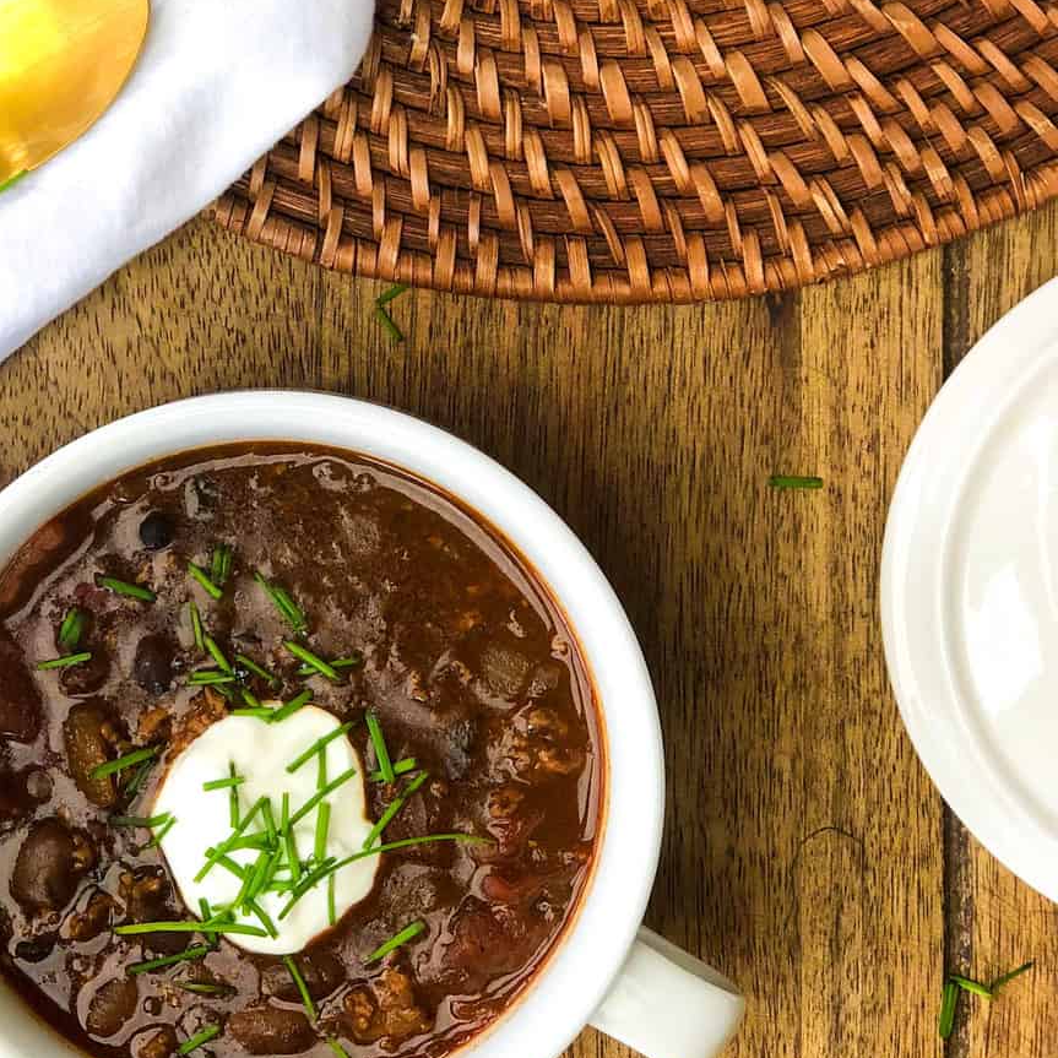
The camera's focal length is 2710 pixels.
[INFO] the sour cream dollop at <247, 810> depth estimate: 0.407 m
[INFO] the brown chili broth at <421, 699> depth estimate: 0.409 m
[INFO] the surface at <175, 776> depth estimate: 0.410 m
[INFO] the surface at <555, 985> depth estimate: 0.404 m
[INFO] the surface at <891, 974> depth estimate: 0.440 m
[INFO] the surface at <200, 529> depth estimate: 0.412 m
